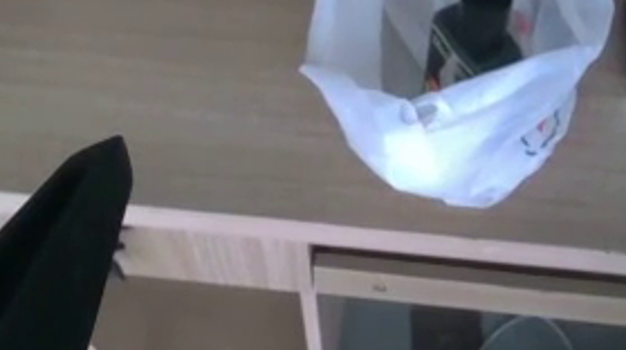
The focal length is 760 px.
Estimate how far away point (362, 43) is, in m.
0.525
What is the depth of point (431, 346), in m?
1.168
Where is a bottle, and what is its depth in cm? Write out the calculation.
Position in the image: (472, 43)
Edges: (431, 28), (515, 40)
Size in pixels = √((515 − 431)² + (40 − 28)²) = 85 px
Physical size ≈ 5.2 cm
Distance from the camera = focal length × physical size ÷ size in pixels = 760 × 5.2 ÷ 85 = 46.5 cm
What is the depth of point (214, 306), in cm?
110.1
